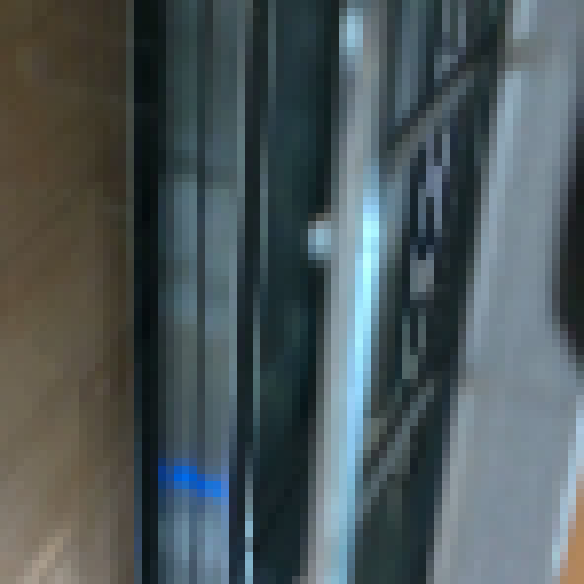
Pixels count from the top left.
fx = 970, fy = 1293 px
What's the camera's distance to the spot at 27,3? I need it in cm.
18.9
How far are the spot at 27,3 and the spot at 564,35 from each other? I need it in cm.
12.8
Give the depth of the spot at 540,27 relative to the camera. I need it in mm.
89
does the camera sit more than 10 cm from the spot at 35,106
Yes.
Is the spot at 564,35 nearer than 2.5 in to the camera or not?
No.
